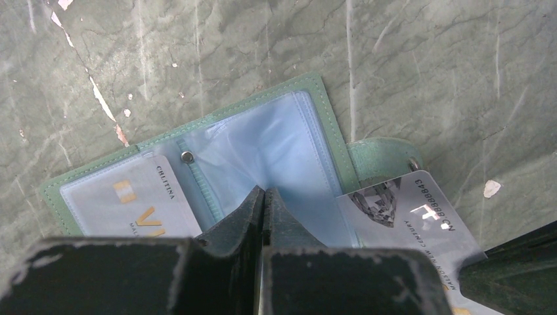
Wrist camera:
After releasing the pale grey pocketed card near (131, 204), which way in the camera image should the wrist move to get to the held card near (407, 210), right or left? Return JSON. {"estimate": "right"}
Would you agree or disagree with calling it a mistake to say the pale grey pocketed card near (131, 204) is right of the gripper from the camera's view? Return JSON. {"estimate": "agree"}
